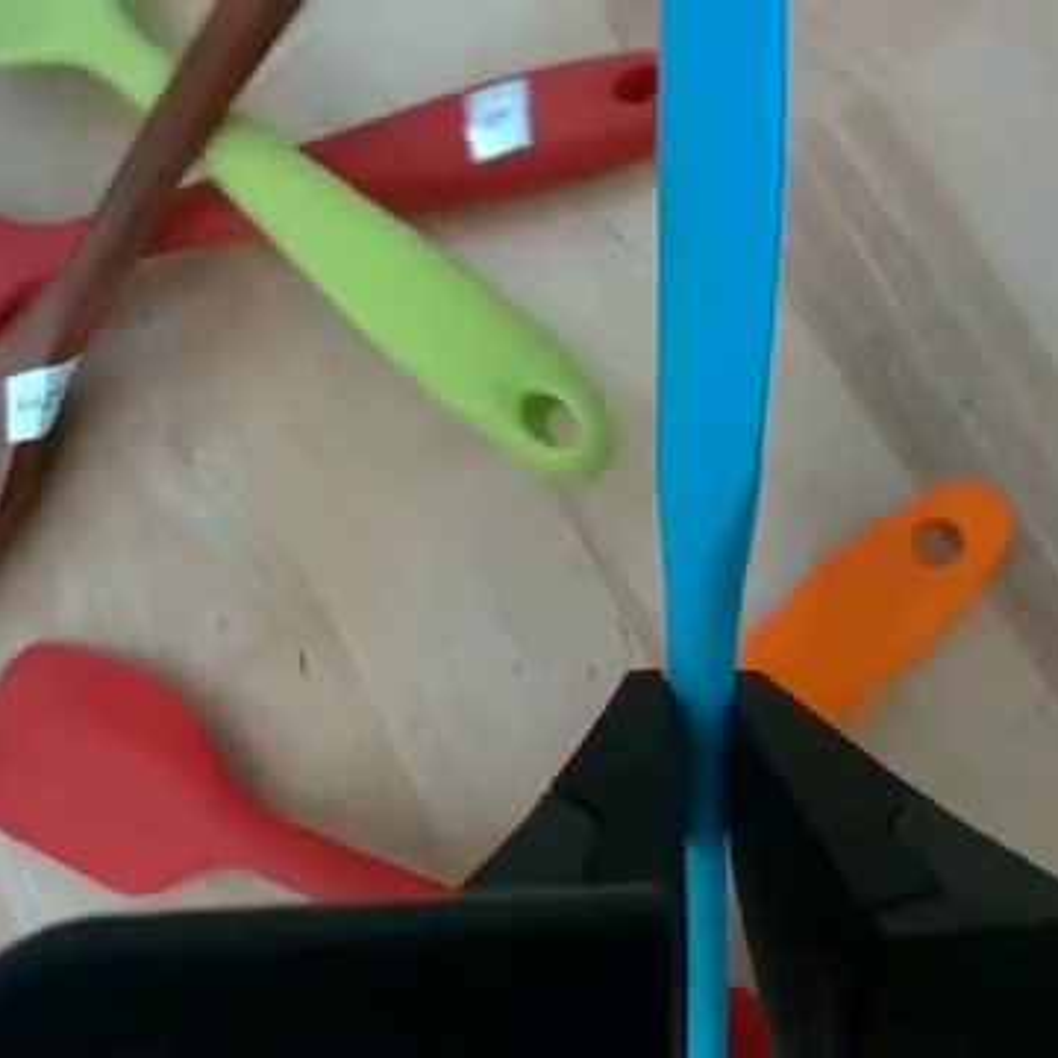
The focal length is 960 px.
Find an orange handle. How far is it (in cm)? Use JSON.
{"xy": [871, 606], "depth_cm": 12.4}
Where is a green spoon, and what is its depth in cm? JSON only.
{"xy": [483, 357], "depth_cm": 12.9}
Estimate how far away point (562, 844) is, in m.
0.067
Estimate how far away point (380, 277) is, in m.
0.136
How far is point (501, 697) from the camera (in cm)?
14.7
